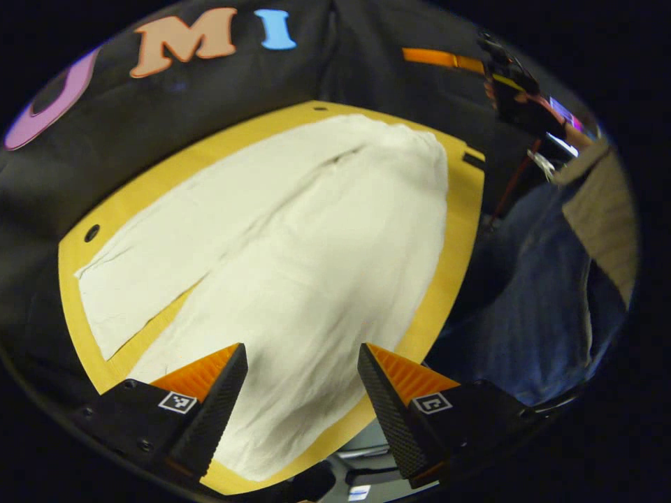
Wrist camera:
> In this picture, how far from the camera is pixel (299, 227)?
about 9.6 in
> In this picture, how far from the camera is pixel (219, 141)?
about 17.0 in
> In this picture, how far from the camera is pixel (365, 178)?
about 12.3 in
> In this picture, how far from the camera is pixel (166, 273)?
about 7.9 in
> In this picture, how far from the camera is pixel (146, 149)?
about 13.1 in
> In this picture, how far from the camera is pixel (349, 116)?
about 20.3 in
